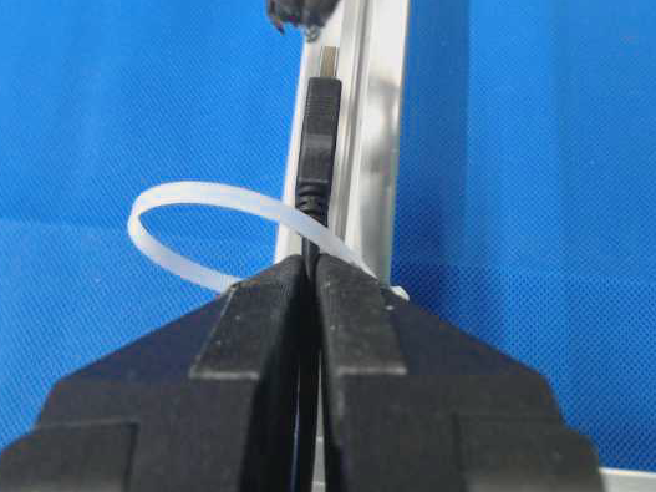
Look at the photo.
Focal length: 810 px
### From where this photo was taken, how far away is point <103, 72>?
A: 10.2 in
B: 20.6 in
A: 10.2 in

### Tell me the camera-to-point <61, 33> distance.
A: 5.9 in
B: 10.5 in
B: 10.5 in

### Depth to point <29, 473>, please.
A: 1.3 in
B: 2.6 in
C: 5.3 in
B: 2.6 in

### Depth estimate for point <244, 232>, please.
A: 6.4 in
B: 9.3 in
B: 9.3 in

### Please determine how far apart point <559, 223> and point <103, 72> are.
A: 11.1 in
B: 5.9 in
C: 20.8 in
B: 5.9 in

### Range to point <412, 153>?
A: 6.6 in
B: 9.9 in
B: 9.9 in

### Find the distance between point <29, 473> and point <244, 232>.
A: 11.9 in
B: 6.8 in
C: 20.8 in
B: 6.8 in

